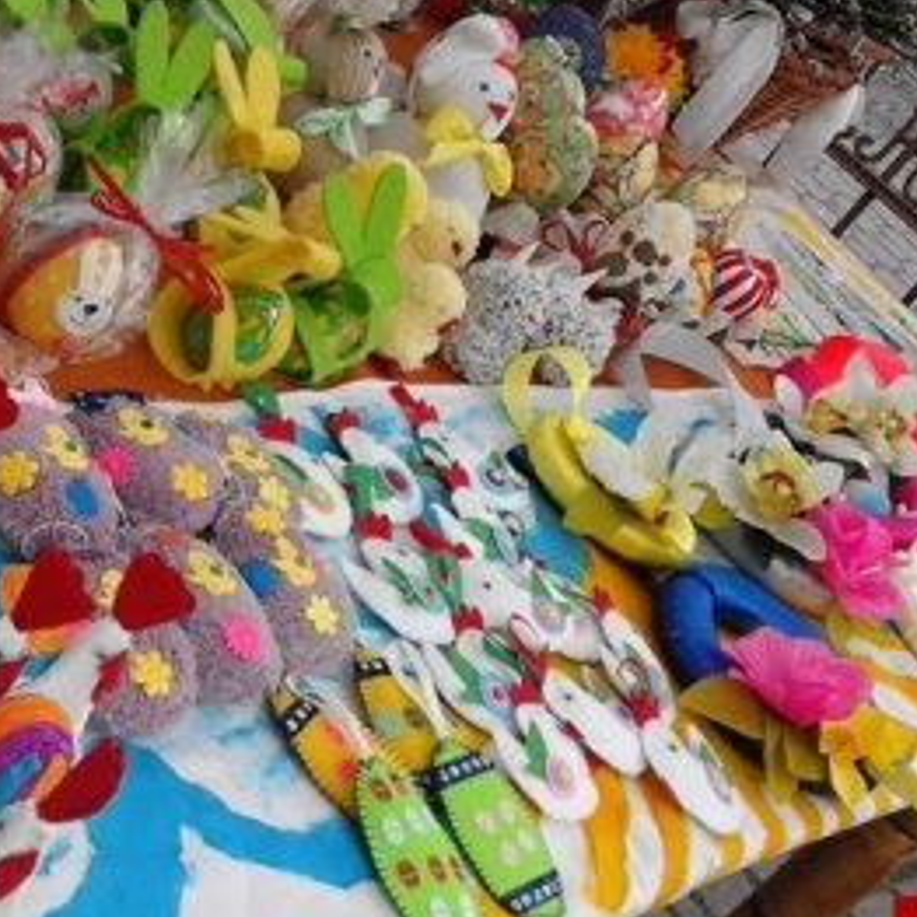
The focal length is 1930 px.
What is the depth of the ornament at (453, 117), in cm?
124.9
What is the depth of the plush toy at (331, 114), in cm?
128.0
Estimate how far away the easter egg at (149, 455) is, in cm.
84.9
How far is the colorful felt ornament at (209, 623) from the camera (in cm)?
78.9
